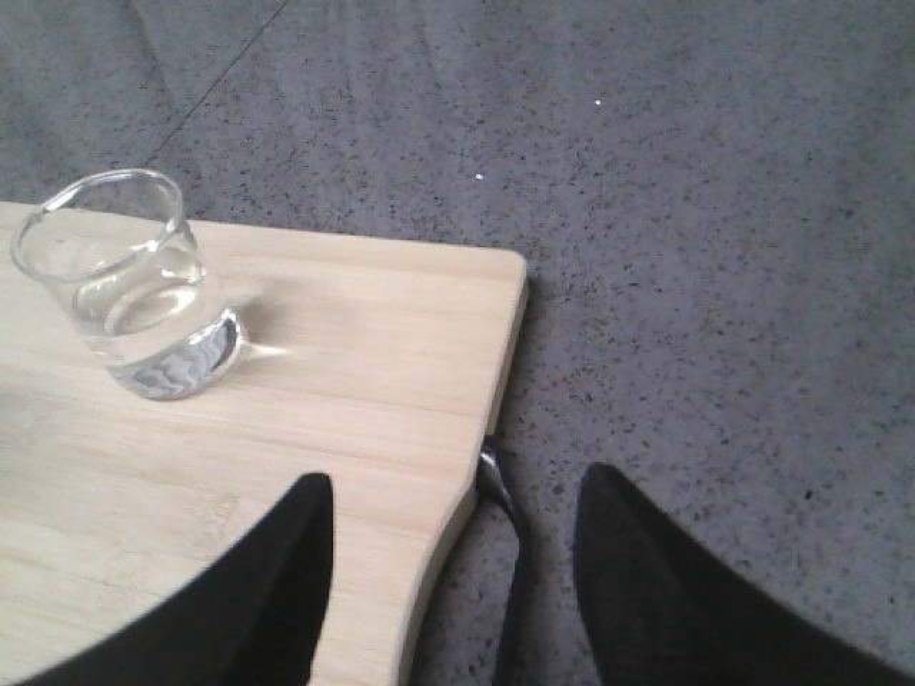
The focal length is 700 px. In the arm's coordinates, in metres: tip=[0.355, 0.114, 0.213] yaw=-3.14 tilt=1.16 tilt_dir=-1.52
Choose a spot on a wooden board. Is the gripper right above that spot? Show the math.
Wooden board: pixel (369, 378)
Going straight down, the gripper lands at: (507, 679)
Offset right in the picture ≈ -0.038 m
Offset up in the picture ≈ 0.091 m
Picture right, in the arm's axes = (cos(yaw), sin(yaw)) = (cos(-3.14), sin(-3.14)) = (-1.000, -0.002)
Picture up, in the arm's axes = (-sin(yaw), cos(yaw)) = (0.002, -1.000)
Move = offset right * picture right + offset up * picture up = -0.038 * (-1.000, -0.002) + 0.091 * (0.002, -1.000) = (0.038, -0.091) m
Goal = tip + move = (0.355, 0.114) + (0.038, -0.091) = (0.393, 0.023) m
Length of the move = sqrt(0.038^2 + (-0.091)^2) = 0.099 m
Lined up (within 0.02 m)? 0.099 >= 0.02, so no
